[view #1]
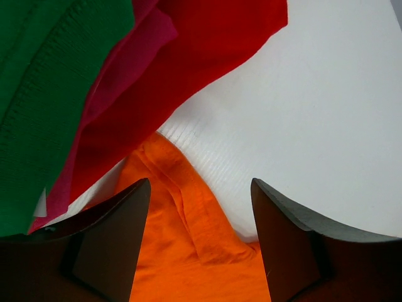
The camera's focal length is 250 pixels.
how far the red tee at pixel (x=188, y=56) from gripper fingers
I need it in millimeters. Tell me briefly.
Something like 74 millimeters.

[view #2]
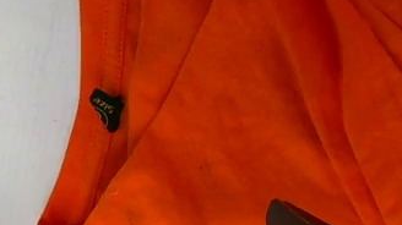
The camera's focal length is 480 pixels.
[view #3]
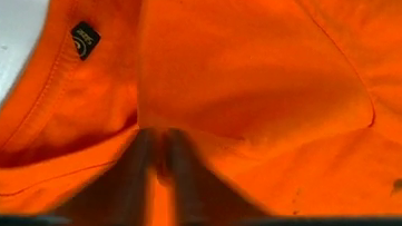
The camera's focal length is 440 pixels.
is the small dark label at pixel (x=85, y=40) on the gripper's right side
No

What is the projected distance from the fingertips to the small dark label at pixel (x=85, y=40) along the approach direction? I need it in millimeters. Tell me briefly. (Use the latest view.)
71 millimeters more.

